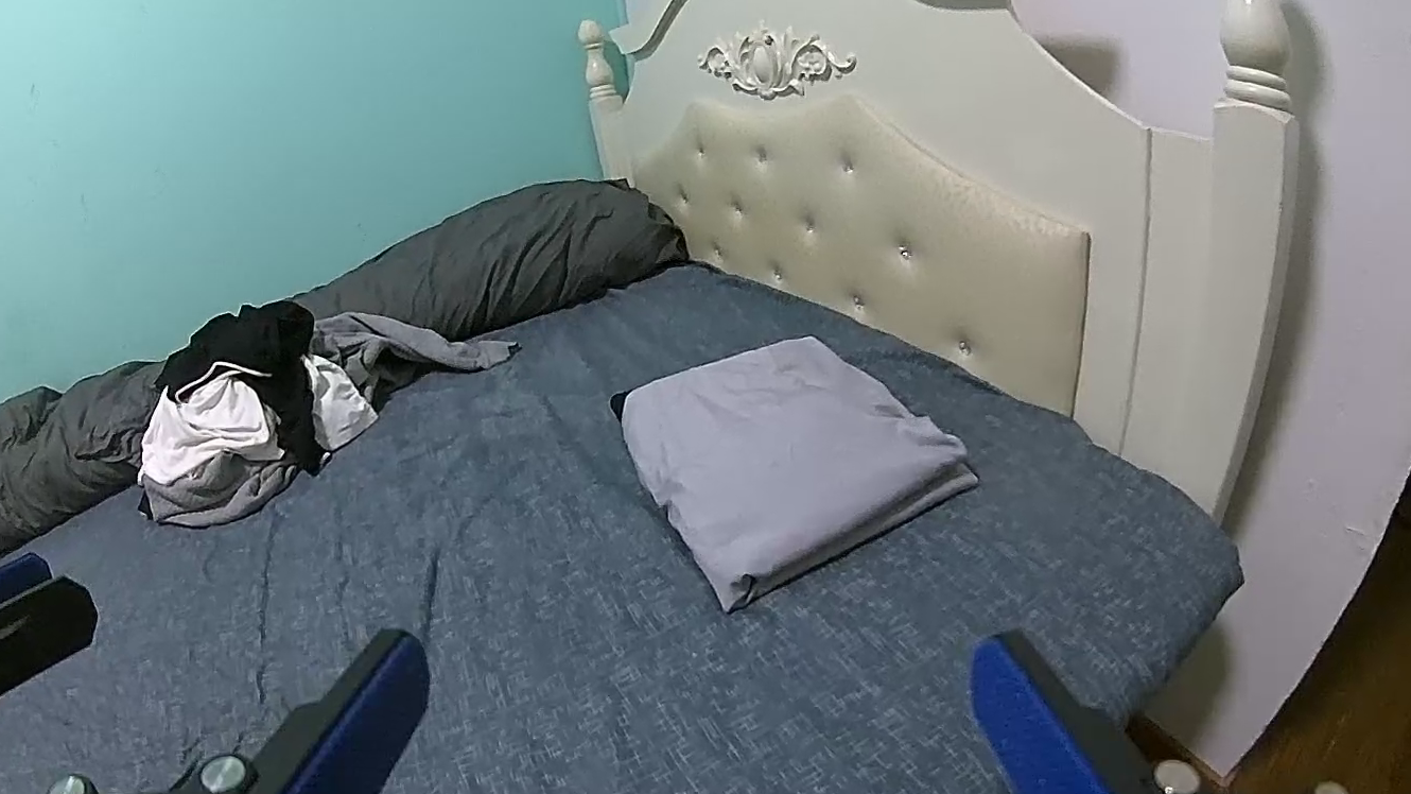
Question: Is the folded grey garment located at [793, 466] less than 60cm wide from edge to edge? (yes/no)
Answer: Yes

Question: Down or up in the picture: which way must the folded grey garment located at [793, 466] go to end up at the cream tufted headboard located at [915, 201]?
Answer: Up

